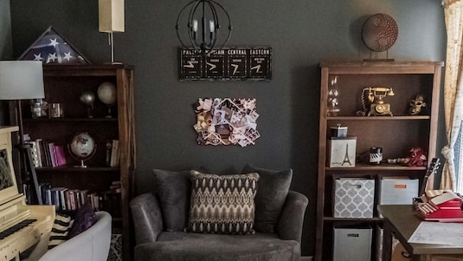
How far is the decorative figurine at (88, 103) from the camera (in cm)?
475.8
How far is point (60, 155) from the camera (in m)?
4.871
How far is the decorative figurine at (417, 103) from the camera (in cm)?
466.0
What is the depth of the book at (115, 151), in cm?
477.3
